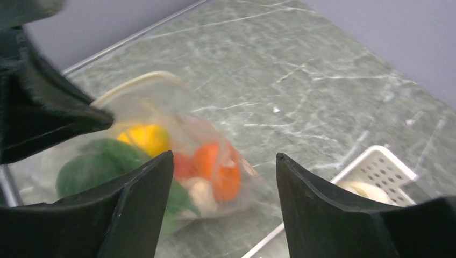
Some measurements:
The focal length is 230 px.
<question>How far is the yellow lemon seen at (149, 136) from where the fingertips are (cm)?</question>
<answer>12.8</answer>
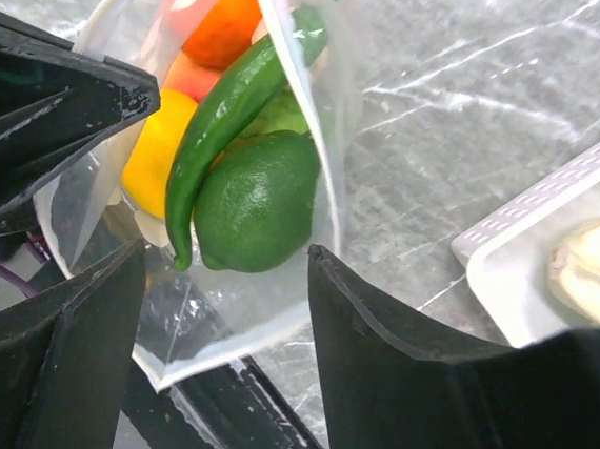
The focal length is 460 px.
<question>How far is the long dark green vegetable seen at (254, 80) from where the fingertips are (cm)?</question>
<answer>10.9</answer>
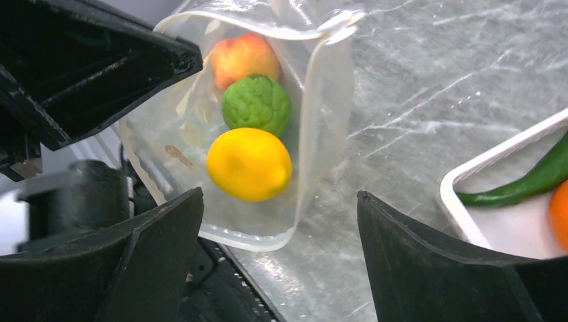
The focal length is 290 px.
<question>How far is the dark green vegetable seen at (545, 177) from where the fingertips are (cm)?</question>
<answer>25.4</answer>
